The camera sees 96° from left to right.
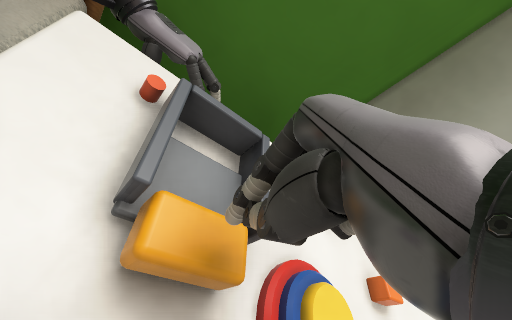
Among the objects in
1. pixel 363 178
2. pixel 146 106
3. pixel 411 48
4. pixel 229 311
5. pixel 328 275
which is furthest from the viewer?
pixel 411 48

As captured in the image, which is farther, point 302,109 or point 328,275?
point 328,275

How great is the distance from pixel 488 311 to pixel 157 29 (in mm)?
395

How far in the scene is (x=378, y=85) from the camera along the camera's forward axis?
4.198 feet

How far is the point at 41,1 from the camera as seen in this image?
646 mm

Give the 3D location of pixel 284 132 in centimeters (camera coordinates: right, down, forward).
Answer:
(1.6, -1.6, 13.2)

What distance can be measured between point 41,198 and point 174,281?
11.5cm

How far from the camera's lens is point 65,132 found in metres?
0.194

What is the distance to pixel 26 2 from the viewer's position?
0.614 m

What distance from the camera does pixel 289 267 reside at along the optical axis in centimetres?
27.0

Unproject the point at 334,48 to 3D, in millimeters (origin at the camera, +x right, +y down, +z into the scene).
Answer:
(386, -548, 1143)

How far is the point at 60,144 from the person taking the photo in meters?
0.187

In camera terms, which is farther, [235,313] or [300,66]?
[300,66]

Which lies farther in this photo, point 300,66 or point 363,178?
point 300,66

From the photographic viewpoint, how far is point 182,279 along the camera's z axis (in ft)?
0.592

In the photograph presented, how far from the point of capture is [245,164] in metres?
0.307

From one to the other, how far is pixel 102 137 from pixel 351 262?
1.333ft

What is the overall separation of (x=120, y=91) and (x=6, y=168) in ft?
0.409

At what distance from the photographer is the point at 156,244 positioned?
156 mm

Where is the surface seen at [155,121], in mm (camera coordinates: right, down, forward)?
(-105, -40, 243)

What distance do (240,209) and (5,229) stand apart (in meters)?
0.146

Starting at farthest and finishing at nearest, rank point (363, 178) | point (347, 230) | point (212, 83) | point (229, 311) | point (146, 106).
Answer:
point (212, 83), point (146, 106), point (229, 311), point (347, 230), point (363, 178)

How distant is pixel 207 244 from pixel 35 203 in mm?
121
